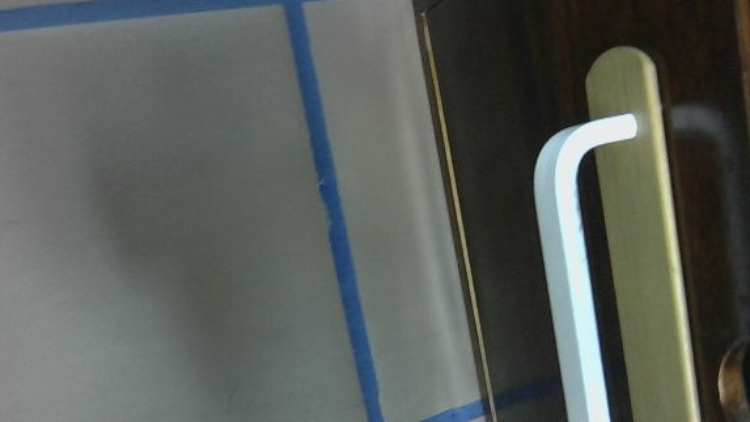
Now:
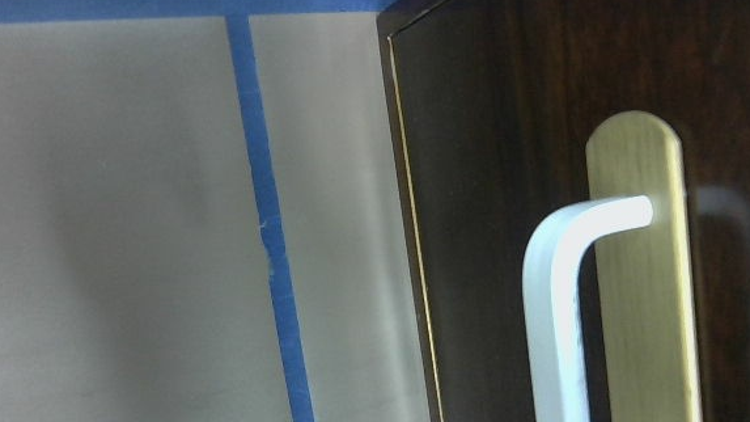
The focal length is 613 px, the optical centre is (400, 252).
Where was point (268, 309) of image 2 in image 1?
[329, 255]
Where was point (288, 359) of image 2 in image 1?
[347, 298]
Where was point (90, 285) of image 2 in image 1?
[183, 235]
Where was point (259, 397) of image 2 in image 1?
[324, 331]
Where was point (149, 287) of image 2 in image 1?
[230, 237]
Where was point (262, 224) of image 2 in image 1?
[320, 182]
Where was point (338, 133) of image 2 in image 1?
[382, 100]
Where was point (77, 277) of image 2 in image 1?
[173, 229]
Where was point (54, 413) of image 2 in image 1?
[158, 342]
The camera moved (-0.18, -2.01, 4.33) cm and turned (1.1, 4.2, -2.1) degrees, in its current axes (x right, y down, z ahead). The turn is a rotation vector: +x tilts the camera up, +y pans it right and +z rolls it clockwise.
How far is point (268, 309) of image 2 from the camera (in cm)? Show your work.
Same point in image 1: (329, 255)
Lens distortion: small
Corrected for the turn = (329, 255) rotated by (-1.1, -4.2, 2.1) degrees = (283, 263)
Disparity in y = 263 − 309 = -46 px
Pixels from centre = 263 − 252 = 11 px
Depth = (focal length × move down − pixels from centre × move ahead) / disparity = (613 × (-2.01) − 11 × 4.33) / (-46) = (-1232.13 − 47.63) / (-46) = -1279.76 / (-46) = 27.8 cm
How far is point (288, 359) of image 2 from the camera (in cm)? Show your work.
Same point in image 1: (347, 298)
Lens distortion: small
Corrected for the turn = (347, 298) rotated by (-1.1, -4.2, 2.1) degrees = (299, 308)
Disparity in y = 308 − 359 = -51 px
Pixels from centre = 308 − 252 = 56 px
Depth = (focal length × move down − pixels from centre × move ahead) / disparity = (613 × (-2.01) − 56 × 4.33) / (-51) = (-1232.13 − 242.48) / (-51) = -1474.61 / (-51) = 28.9 cm
